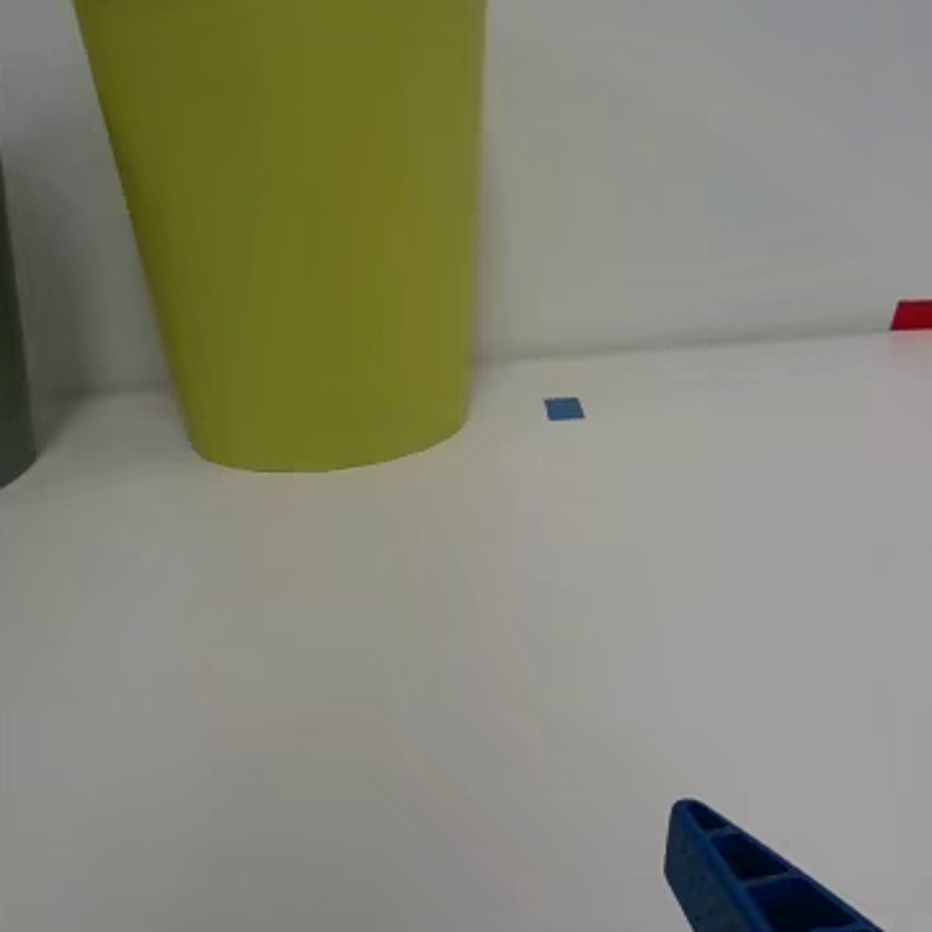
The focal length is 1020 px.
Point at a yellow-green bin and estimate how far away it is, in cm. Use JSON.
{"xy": [298, 174], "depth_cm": 43.6}
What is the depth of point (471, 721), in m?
0.301
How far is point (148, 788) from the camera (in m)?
0.288
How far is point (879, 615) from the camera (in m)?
0.331
